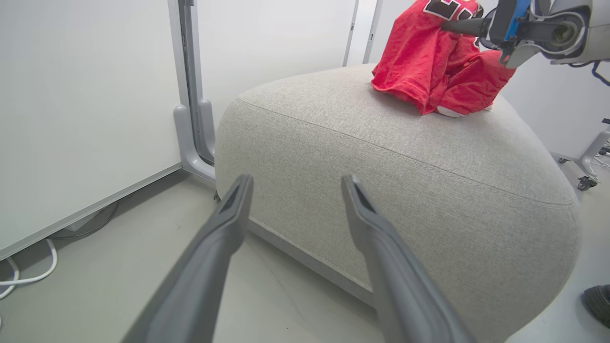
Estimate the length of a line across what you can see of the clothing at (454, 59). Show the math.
Physical span ≈ 18.2 cm
Edges: (392, 27), (504, 86)
Apparent span = √((504 − 392)² + (86 − 27)²) = 127 px
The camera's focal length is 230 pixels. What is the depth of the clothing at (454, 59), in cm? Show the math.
Distance from the camera = focal length × physical span / apparent span = 230 × 18.2 / 127 = 33.0 cm
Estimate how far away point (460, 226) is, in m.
0.26
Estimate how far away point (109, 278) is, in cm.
43.8
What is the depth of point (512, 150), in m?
0.29
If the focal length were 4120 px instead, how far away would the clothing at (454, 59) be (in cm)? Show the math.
Distance from the camera = focal length × physical span / apparent span = 4120 × 18.2 / 127 = 590.4 cm
